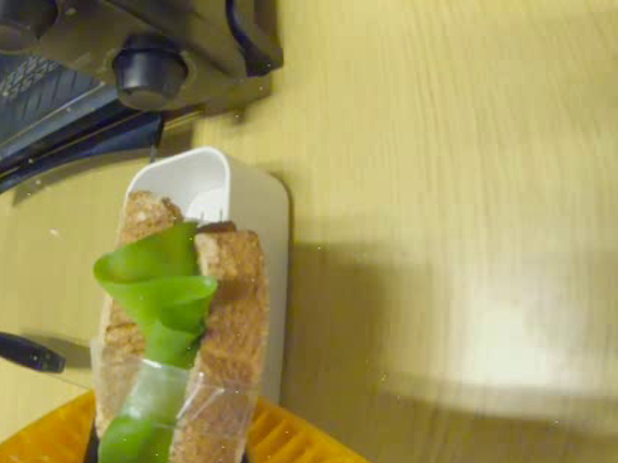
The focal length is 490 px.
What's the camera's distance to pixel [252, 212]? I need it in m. 0.197
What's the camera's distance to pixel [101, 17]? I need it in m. 0.164
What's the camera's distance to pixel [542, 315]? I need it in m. 0.154
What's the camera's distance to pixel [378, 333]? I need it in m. 0.187
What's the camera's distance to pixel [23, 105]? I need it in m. 0.343
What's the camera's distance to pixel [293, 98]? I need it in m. 0.240
